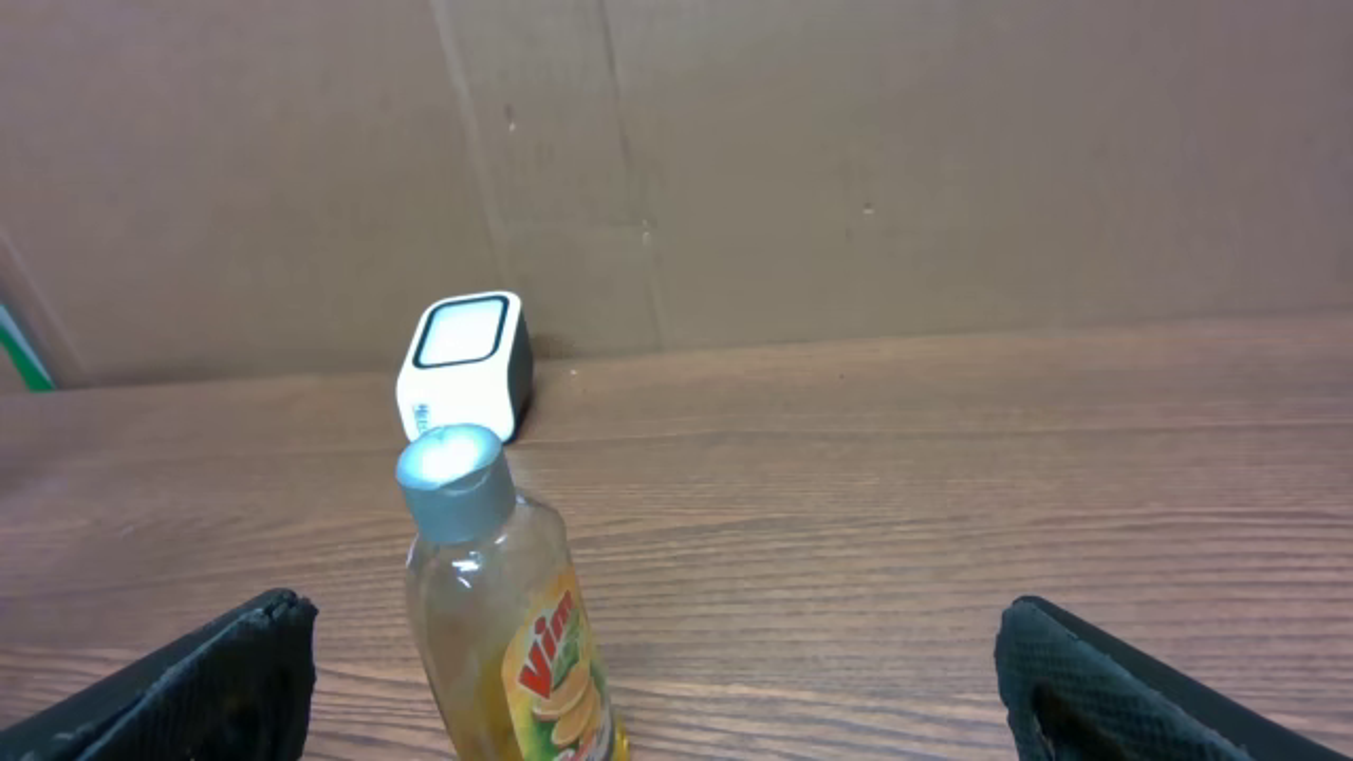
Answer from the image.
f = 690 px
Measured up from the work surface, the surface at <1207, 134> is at 5.7 inches.
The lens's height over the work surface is 10.2 inches.
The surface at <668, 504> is 0.0 inches above the work surface.
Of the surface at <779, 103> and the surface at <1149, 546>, the surface at <1149, 546> is lower.
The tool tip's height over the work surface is 7.3 inches.
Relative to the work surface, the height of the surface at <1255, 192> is 3.9 inches.
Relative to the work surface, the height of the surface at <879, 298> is 1.4 inches.
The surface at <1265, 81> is 6.9 inches above the work surface.
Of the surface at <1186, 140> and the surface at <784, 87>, the surface at <1186, 140> is lower.
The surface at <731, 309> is 1.4 inches above the work surface.
